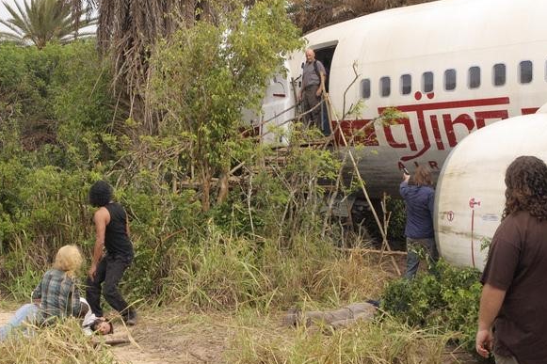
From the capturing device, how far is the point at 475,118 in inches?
529

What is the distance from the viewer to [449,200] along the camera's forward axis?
33.0 feet

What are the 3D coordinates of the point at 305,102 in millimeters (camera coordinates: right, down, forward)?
(616, -1540, 15438)

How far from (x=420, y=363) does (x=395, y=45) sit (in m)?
8.55

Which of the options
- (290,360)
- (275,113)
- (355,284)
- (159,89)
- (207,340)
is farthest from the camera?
(275,113)

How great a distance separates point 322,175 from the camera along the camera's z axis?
1272 centimetres

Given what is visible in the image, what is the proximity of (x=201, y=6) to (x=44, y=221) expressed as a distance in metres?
8.22

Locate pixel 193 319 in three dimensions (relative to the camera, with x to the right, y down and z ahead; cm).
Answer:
(-98, 168, 980)

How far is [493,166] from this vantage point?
31.4 feet

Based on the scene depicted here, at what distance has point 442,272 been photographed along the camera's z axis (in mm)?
9163

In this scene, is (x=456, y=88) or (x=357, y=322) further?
(x=456, y=88)

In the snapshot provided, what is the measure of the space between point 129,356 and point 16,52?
20640 mm

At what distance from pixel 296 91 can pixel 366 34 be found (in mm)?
1790

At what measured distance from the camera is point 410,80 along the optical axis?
14357mm

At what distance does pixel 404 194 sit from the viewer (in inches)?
433

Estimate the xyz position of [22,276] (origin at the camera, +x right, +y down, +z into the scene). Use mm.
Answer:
(-3786, 1418, 12057)

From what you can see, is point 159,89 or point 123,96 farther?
point 123,96

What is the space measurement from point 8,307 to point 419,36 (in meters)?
8.32

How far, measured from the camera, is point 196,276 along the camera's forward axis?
10.7 metres

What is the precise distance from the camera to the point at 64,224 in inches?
480

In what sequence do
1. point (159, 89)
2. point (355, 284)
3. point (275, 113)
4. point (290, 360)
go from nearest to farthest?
point (290, 360) → point (355, 284) → point (159, 89) → point (275, 113)

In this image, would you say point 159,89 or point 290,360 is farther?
point 159,89

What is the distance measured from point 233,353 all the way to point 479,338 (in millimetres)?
3554
